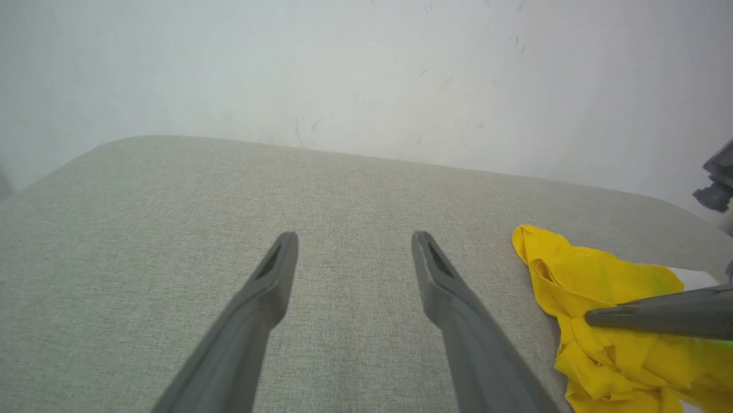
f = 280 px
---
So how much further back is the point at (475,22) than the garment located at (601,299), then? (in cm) 30.0
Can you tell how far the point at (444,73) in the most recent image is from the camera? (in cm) 55.3
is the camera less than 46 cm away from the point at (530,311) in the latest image Yes.
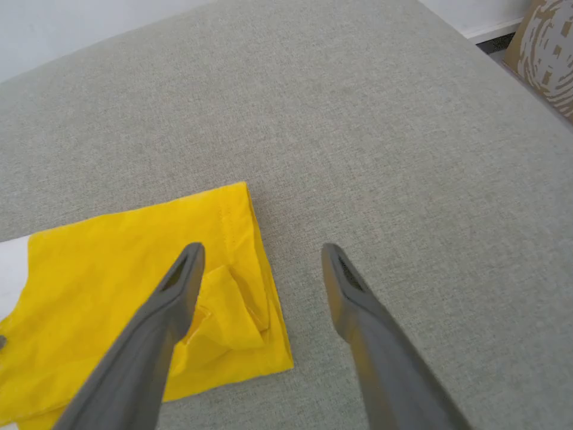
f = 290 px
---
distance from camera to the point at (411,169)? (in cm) 19.3
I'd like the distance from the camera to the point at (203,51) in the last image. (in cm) 27.2
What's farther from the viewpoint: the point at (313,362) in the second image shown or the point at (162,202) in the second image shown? point at (162,202) in the second image shown
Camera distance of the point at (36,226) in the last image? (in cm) 19.1
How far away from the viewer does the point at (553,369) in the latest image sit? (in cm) 14.7
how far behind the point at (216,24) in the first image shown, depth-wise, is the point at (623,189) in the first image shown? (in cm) 20.7
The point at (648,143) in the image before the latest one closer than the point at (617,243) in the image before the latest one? No.
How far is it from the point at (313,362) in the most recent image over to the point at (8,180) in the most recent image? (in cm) 26.6
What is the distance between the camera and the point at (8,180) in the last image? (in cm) 21.5
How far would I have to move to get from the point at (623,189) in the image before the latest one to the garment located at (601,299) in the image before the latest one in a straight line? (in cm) 70.7
